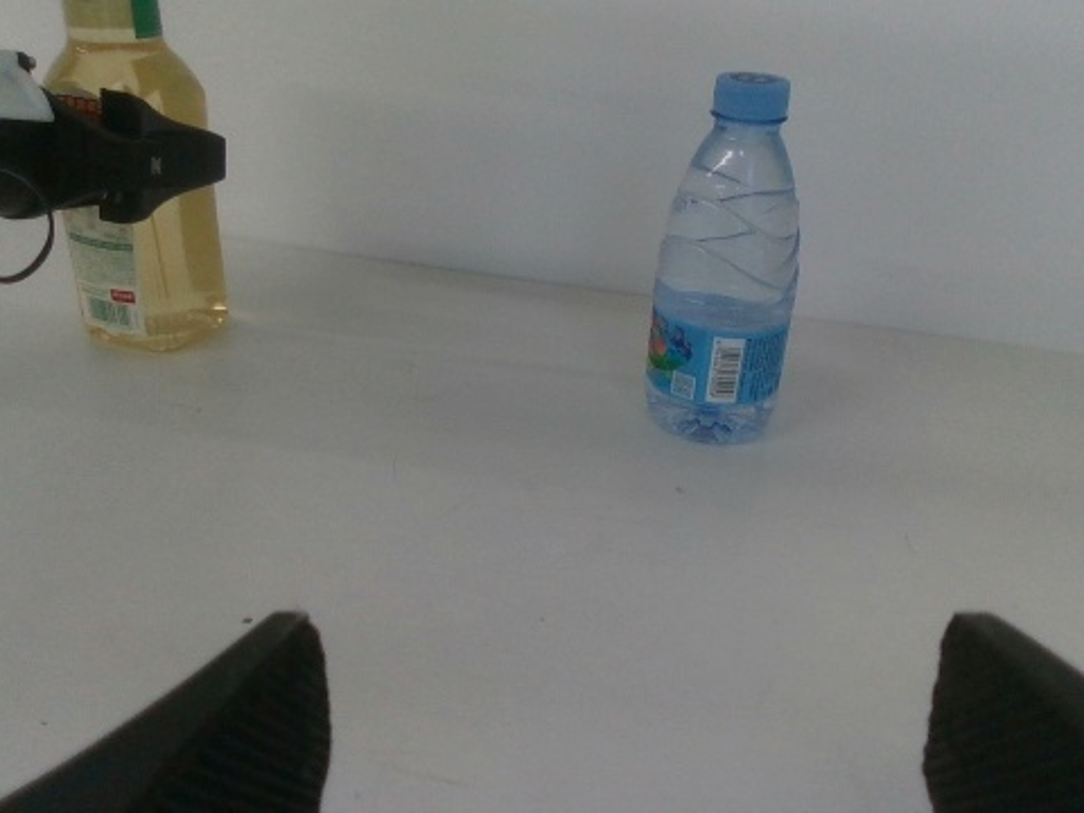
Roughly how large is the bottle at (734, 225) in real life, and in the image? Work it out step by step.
Physical size: about 16.9 cm
Endpoints: (700, 442), (758, 76)
Apparent size = sqrt((758 - 700)^2 + (442 - 76)^2) = 371 px
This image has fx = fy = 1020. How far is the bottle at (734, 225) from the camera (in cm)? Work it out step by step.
Distance = focal length * physical size / apparent size = 1020 * 16.9 / 371 = 46.5 cm
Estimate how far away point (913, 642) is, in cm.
38.1
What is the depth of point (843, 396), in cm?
55.8
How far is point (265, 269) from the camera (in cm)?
64.6
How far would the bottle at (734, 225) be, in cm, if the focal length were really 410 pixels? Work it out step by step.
Distance = focal length * physical size / apparent size = 410 * 16.9 / 371 = 18.7 cm
